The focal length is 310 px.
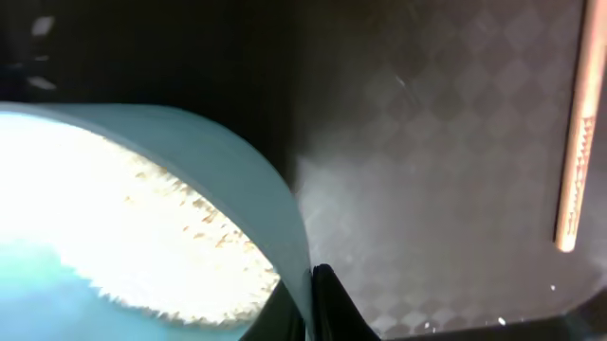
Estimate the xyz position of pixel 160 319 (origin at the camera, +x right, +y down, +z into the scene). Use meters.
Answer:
(-0.063, 0.065, 0.134)

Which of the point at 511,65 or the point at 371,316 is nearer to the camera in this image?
the point at 511,65

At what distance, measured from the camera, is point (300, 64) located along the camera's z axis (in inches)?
4.49

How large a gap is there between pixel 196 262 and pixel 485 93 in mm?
138

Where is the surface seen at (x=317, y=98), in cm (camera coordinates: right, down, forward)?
(0.5, -2.8, 12.0)

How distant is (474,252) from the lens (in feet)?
0.524

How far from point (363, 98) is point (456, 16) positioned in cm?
4.4

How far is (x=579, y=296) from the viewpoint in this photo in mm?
181

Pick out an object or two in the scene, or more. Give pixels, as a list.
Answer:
- mint bowl (238,180)

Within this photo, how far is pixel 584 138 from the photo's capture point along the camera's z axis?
134mm

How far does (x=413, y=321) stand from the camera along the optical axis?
177mm

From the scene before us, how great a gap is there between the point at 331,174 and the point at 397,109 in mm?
38

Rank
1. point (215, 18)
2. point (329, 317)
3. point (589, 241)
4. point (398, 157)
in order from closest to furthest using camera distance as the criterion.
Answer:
point (329, 317), point (215, 18), point (398, 157), point (589, 241)

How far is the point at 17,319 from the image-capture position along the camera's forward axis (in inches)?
4.30

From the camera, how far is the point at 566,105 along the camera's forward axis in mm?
131

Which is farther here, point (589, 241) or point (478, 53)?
point (589, 241)

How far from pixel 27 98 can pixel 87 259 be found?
0.064 m

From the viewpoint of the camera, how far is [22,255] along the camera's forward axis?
11.2 cm
